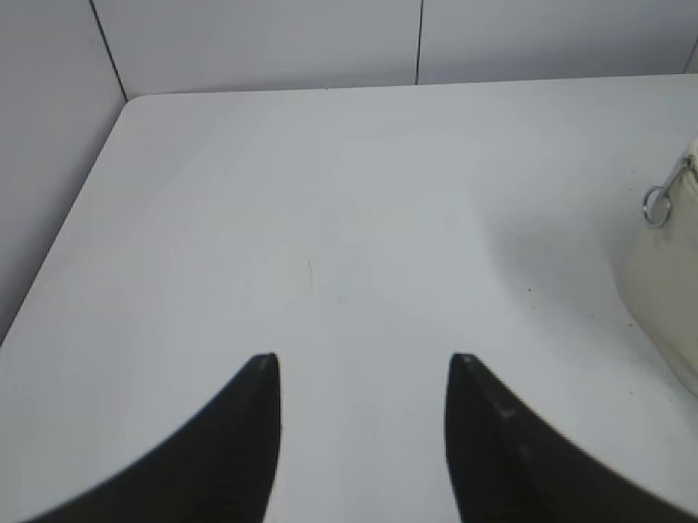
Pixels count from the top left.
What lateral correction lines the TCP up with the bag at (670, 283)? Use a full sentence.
The TCP must translate sideways to align with the bag at (670, 283), by 220 mm right.
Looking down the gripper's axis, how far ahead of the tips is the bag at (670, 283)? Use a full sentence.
Looking down the gripper's axis, the fingertips are behind the bag at (670, 283) by 243 mm.
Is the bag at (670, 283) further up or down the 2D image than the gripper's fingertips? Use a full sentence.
The bag at (670, 283) is further up in the 2D image.
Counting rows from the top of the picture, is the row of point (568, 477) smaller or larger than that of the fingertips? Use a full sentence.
The row number is larger for point (568, 477).
